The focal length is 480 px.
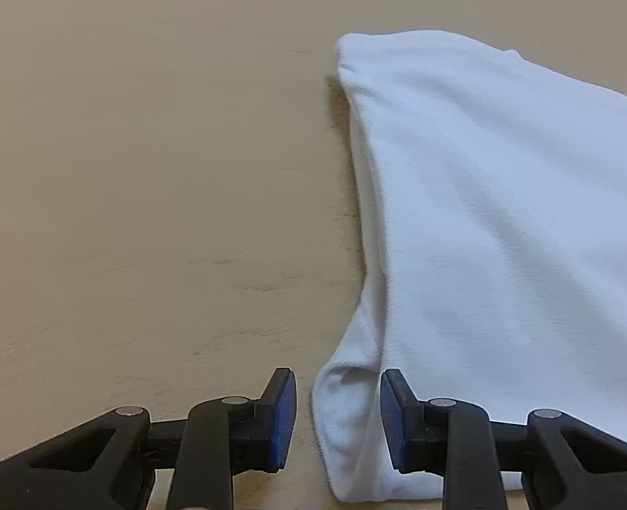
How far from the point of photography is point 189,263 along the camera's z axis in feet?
0.762

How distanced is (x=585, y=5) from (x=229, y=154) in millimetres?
448

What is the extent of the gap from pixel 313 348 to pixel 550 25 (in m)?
0.386

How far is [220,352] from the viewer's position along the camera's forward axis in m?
0.212

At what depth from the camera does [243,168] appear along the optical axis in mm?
264

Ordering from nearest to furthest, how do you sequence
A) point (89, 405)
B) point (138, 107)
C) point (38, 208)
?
1. point (89, 405)
2. point (38, 208)
3. point (138, 107)

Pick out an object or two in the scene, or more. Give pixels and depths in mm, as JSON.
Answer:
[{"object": "tan mattress", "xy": [127, 121], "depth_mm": 279}]

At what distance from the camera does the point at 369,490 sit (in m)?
0.165

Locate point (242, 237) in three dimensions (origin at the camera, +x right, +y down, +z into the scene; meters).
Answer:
(-0.036, -0.009, 0.242)

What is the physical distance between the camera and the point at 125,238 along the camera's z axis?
0.778ft

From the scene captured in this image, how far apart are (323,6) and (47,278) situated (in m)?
0.293

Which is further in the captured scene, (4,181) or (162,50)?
(162,50)

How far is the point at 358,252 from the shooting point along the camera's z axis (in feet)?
0.795

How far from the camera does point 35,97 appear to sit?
291 mm

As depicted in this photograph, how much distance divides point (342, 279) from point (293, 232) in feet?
0.116

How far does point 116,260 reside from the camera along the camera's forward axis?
231mm

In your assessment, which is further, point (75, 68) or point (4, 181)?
point (75, 68)

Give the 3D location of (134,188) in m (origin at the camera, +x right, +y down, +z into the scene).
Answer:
(-0.099, -0.036, 0.253)
